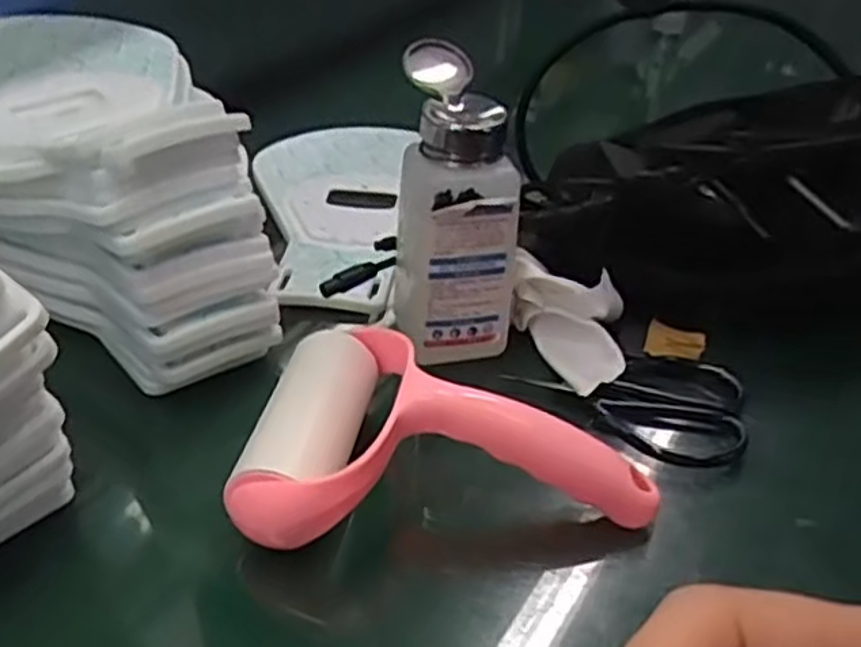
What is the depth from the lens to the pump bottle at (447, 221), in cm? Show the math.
Opposite edges: (454, 43), (437, 365)
Real size across the line of sight ≈ 16.3 cm
Size in pixels = sqrt((454 - 437)^2 + (365 - 43)^2) = 322 px
Focal length ≈ 840 px
Depth = focal length * real size / size in pixels = 840 * 16.3 / 322 = 42.5 cm
